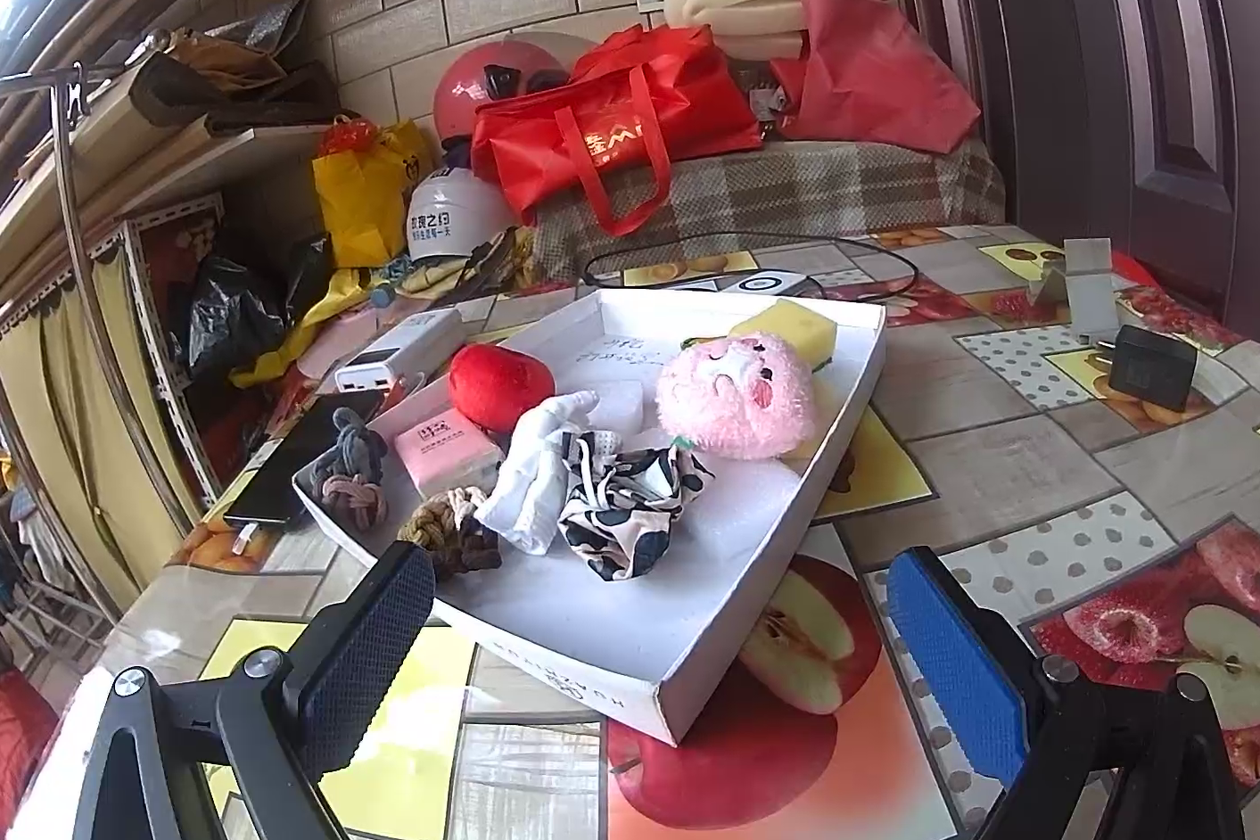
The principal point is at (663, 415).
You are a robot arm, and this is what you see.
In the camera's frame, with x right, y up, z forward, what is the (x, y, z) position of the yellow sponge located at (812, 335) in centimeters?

(8.3, 3.6, 28.9)

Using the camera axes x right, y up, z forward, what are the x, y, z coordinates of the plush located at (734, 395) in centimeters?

(3.1, 0.3, 22.9)

